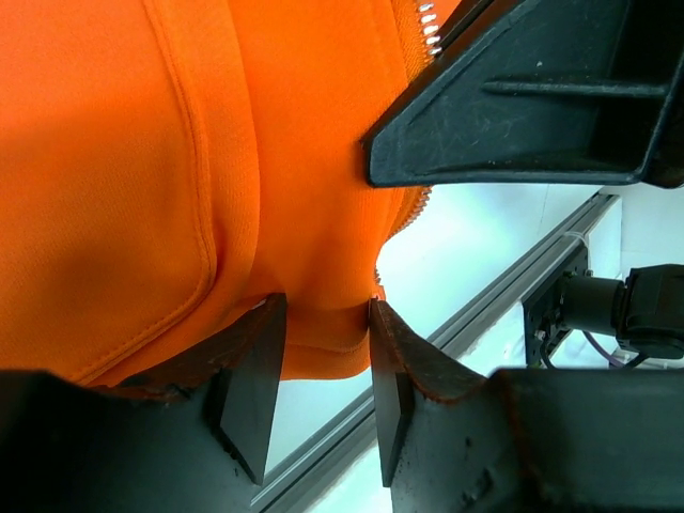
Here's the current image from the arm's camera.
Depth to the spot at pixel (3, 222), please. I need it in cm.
10.1 centimetres
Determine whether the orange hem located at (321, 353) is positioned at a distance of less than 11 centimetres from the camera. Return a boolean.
false
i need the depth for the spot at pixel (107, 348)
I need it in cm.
12.1 centimetres
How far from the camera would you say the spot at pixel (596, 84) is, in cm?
10.7 centimetres
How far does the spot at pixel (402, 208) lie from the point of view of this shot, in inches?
4.7 inches
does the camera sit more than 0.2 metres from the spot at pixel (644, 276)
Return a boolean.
true
